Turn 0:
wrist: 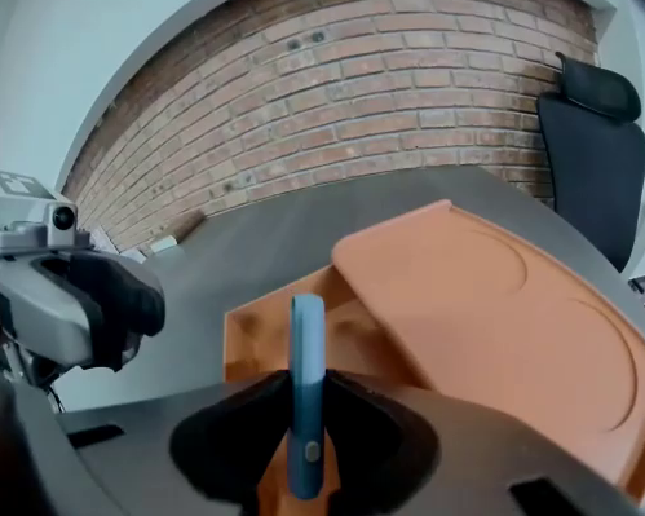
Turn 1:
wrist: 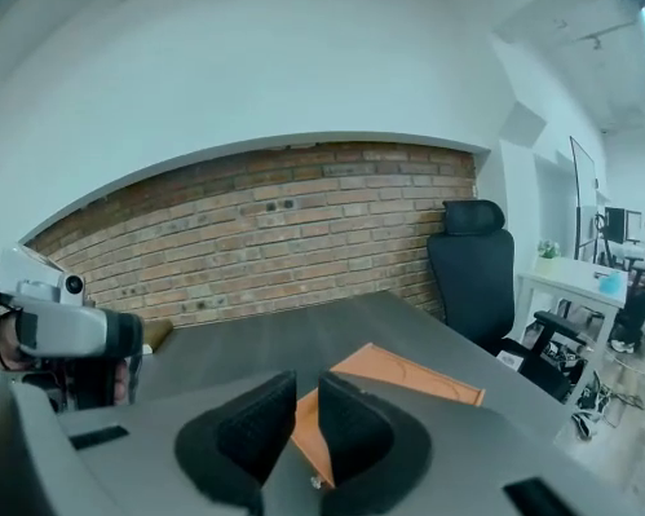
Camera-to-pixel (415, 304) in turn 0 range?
around 0.113 m

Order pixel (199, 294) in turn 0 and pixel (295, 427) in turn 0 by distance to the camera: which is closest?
pixel (295, 427) in turn 0

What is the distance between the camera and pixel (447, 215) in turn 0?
around 0.175 m

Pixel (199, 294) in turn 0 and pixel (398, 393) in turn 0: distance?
around 0.341 m

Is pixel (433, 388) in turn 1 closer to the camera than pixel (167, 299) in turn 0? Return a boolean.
true

